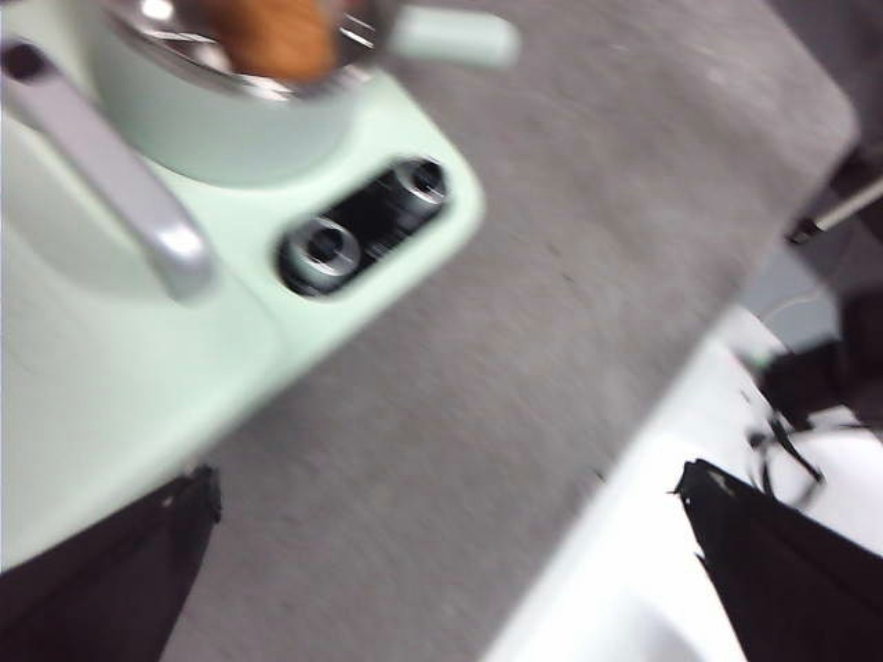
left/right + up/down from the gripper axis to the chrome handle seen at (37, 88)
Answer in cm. 17.4 centimetres to the left and 7.4 centimetres up.
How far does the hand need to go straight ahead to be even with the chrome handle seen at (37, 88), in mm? About 175 millimetres.
